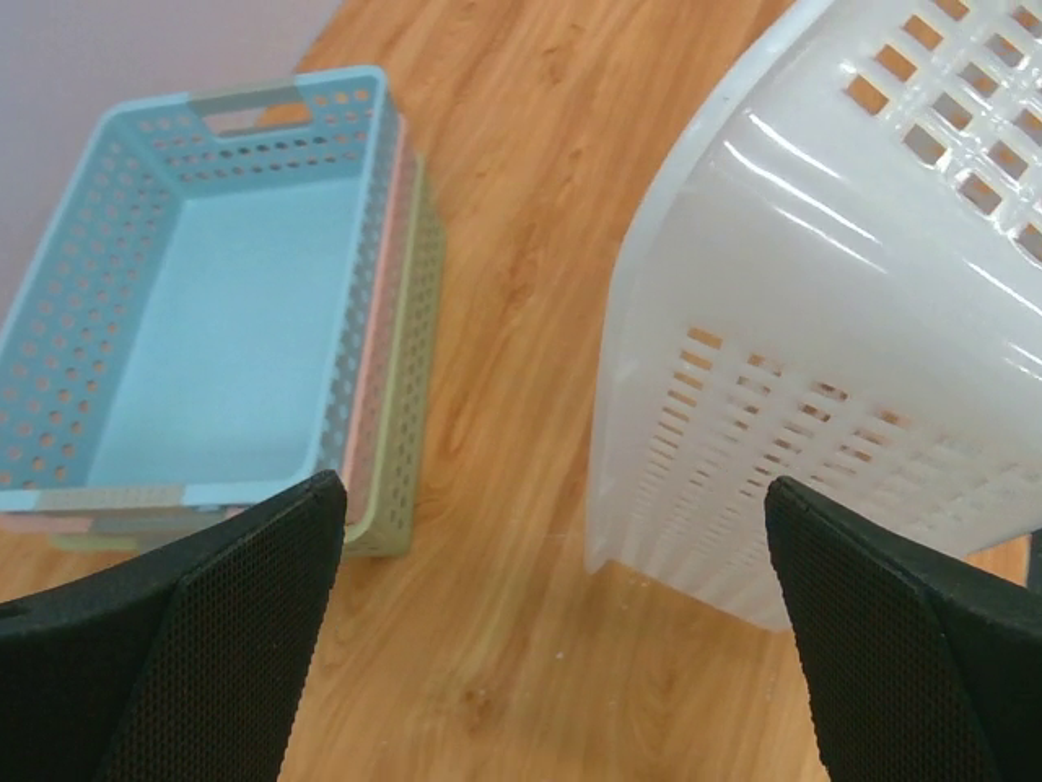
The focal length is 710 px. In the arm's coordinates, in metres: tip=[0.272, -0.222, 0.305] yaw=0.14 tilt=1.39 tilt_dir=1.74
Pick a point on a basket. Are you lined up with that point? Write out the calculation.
Basket: pixel (166, 386)
Where the gripper would land if lowered vertically: (655, 679)
Gap right in the picture ~ -0.308 m
Gap up in the picture ~ 0.174 m
Picture right, in the arm's axes = (cos(yaw), sin(yaw)) = (cos(0.14), sin(0.14)) = (0.990, 0.140)
Picture up, in the arm's axes = (-sin(yaw), cos(yaw)) = (-0.140, 0.990)
Move = gap right * picture right + gap up * picture up = -0.308 * (0.990, 0.140) + 0.174 * (-0.140, 0.990) = (-0.329, 0.129) m
Target = tip + move = (0.272, -0.222) + (-0.329, 0.129) = (-0.057, -0.093) m
Length of the move = sqrt((-0.329)**2 + 0.129**2) = 0.353 m
Lined up (within 0.02 m)? 0.353 >= 0.02, so no
